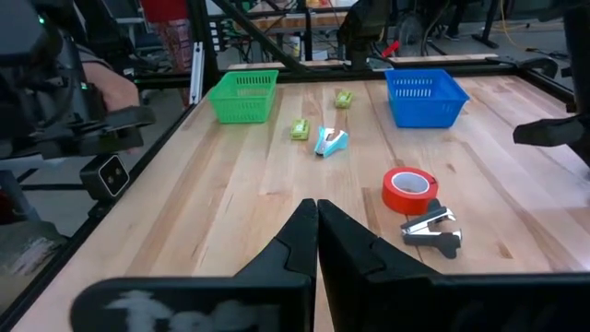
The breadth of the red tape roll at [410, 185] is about 6 cm.
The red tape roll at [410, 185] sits 36 cm from the camera.
